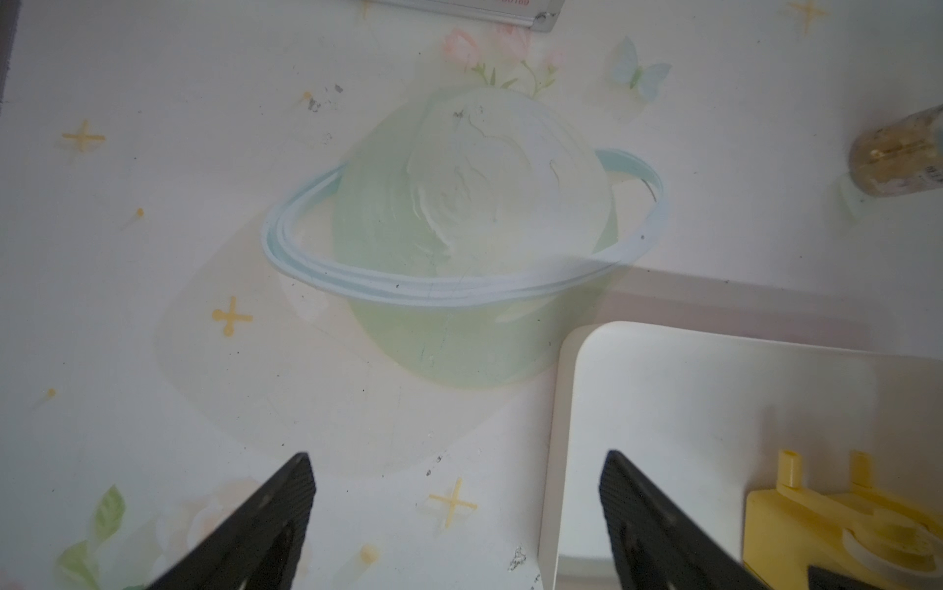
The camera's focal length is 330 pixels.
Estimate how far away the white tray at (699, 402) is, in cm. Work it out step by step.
Real span ≈ 14.6 cm
Edge pixels: (740, 338), (740, 552)
Span in the image = 552 − 338 = 214 px
Depth = focal length × real span ÷ span in the image = 330 × 14.6 ÷ 214 = 22.5 cm
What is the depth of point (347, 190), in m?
0.218
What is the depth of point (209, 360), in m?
0.211
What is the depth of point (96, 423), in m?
0.205
